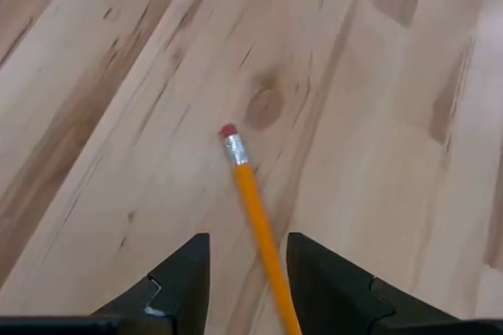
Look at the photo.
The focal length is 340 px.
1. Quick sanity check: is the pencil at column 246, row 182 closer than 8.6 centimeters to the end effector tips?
Yep.
